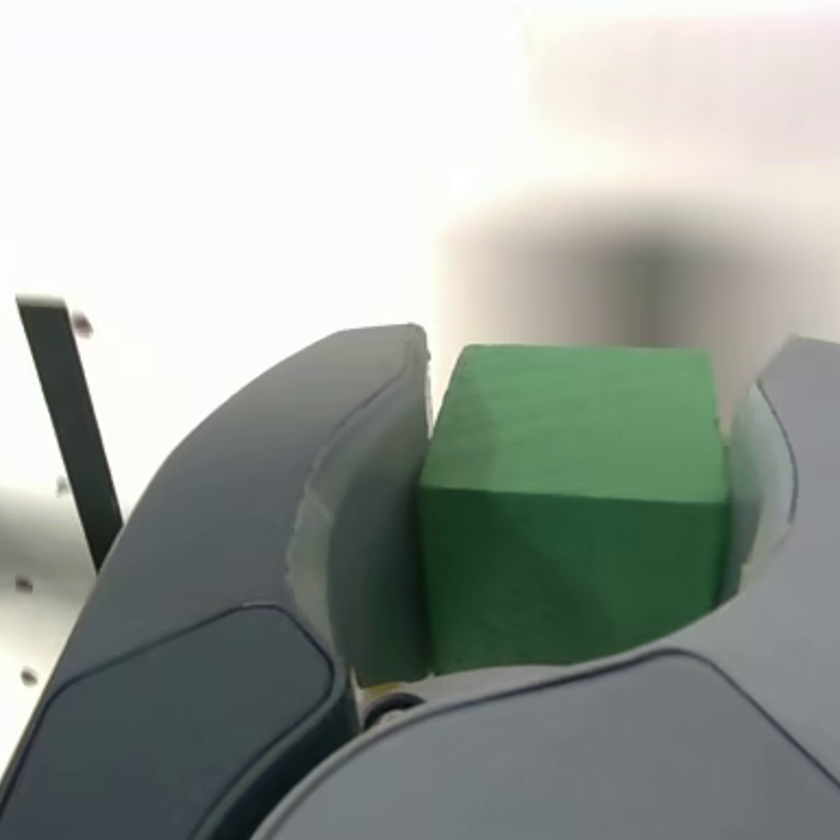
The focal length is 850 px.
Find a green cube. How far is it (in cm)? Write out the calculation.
Location: (575, 505)
Edges: (418, 508), (727, 508)
Span in pixels = 727 - 418 = 309 px
Physical span ≈ 3.7 cm
Depth = focal length * physical span / span in pixels = 850 * 3.7 / 309 = 10.2 cm
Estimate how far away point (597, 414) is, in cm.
11.6
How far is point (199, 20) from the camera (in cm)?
24.7
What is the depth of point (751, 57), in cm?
22.8
